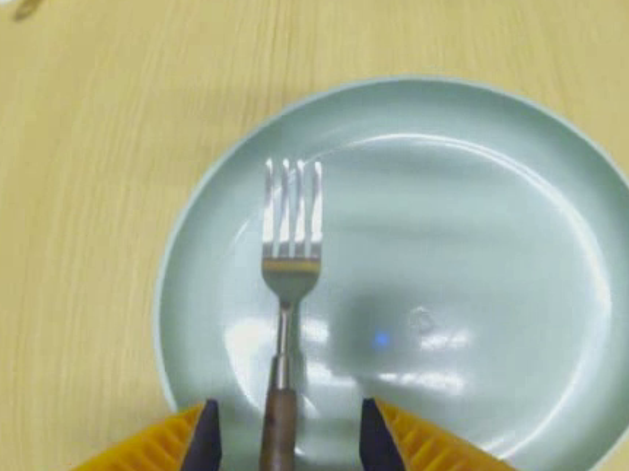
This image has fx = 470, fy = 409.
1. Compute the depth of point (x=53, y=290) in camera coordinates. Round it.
8 inches
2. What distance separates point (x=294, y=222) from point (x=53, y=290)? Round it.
5 inches
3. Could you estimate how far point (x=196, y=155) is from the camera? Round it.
9 inches
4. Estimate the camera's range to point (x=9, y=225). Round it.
8 inches
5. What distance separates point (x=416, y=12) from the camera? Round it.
9 inches
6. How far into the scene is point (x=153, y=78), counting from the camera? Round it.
9 inches
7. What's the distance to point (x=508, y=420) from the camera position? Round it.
7 inches
